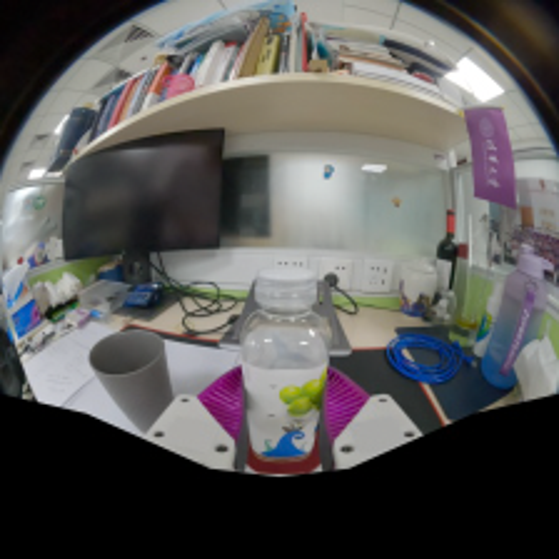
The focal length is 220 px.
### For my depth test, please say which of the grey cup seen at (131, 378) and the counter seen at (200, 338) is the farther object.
The counter

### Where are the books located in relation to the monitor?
The books are on the shelf above the monitor.

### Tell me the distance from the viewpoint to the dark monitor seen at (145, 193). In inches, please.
17.8 inches

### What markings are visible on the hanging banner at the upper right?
The banner bears a pale circular emblem with pale written characters beneath it.

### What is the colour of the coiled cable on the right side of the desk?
The coiled cable is blue.

